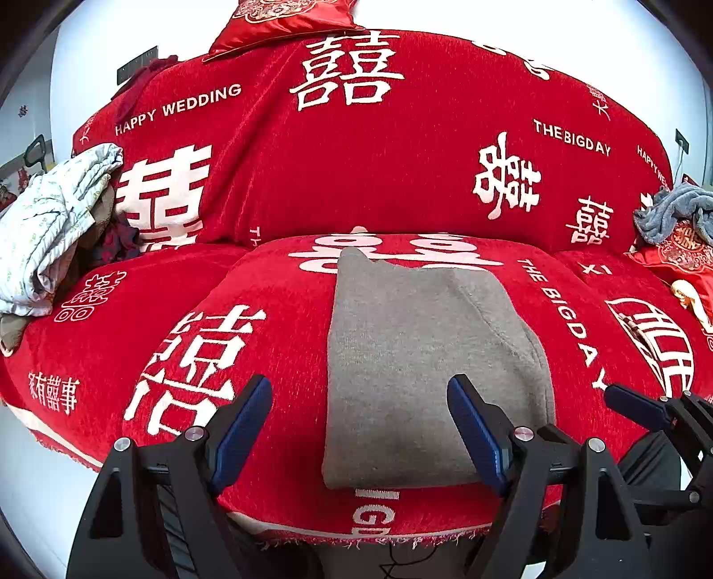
Depth of the spot at pixel [190, 337] from the viewer (cm)?
Answer:
About 31.7 cm.
Depth of the spot at pixel [502, 279] from the viewer (cm)?
Answer:
About 40.9 cm.
Depth of the spot at pixel [473, 260] from the viewer (cm)?
Answer:
About 47.6 cm.
Depth of the spot at pixel [449, 116] from the viewer (cm)?
Answer:
About 47.9 cm.
